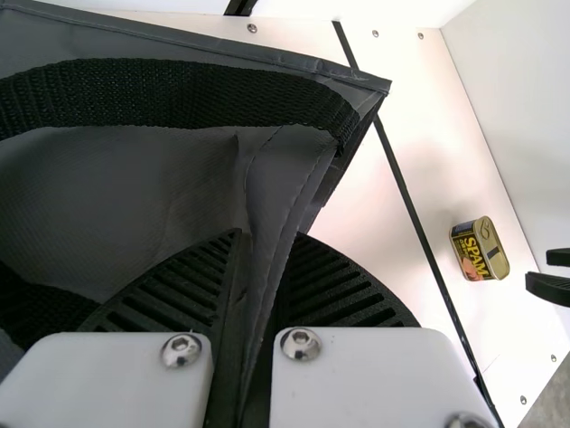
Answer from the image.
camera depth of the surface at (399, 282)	502 millimeters
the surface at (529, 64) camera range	637 millimeters
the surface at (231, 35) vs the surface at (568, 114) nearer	The surface at (231, 35)
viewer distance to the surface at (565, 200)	651 millimeters
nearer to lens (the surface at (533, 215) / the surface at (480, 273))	The surface at (480, 273)
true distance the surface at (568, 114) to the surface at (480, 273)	332 millimeters
